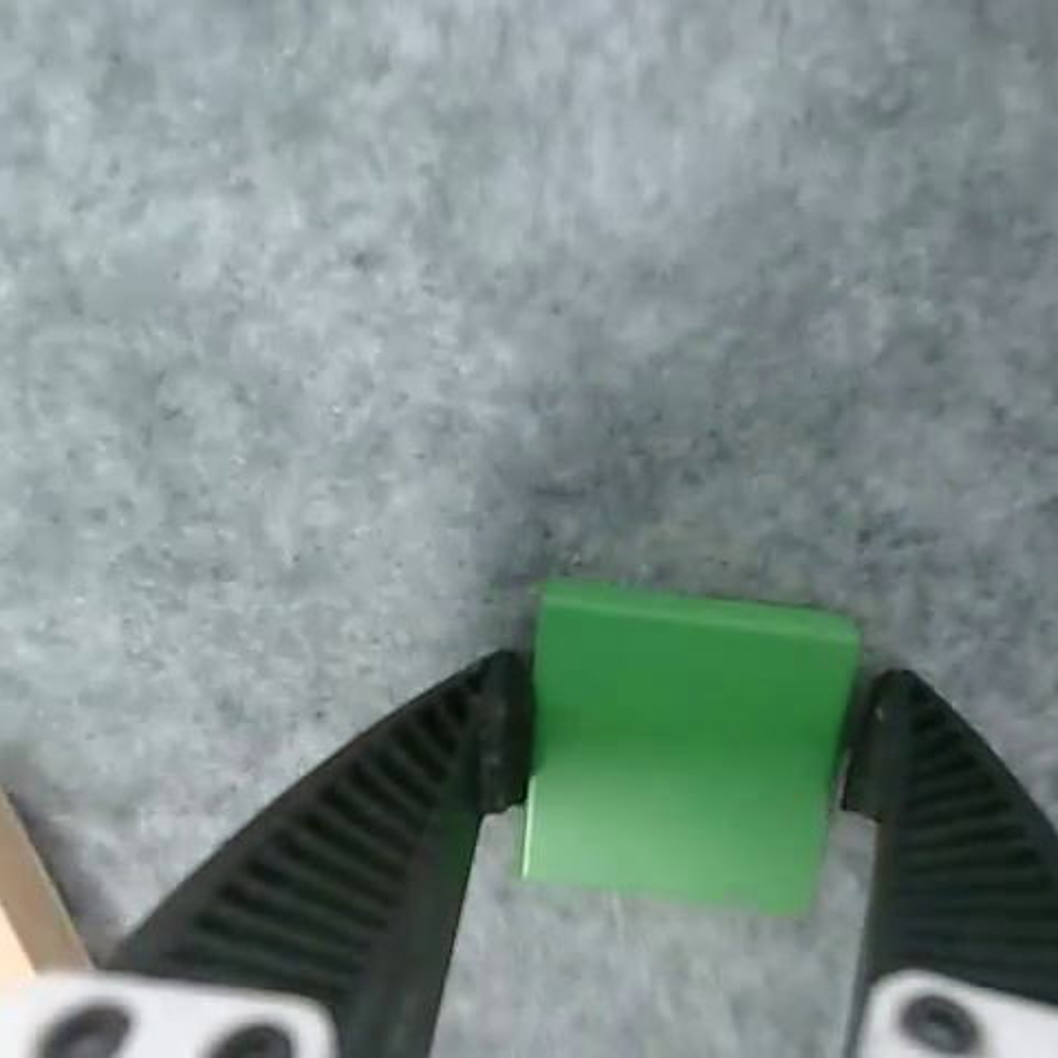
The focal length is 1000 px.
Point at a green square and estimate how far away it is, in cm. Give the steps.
Position in the image: (686, 743)
Edge pixels: (537, 726), (834, 766)
Apparent size = sqrt((834 - 537)**2 + (766 - 726)**2) = 300 px
Physical size ~ 3.4 cm
Distance = focal length * physical size / apparent size = 1000 * 3.4 / 300 = 11.3 cm
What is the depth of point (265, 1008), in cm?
7.4
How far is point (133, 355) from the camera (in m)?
0.109
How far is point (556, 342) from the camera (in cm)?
10.6
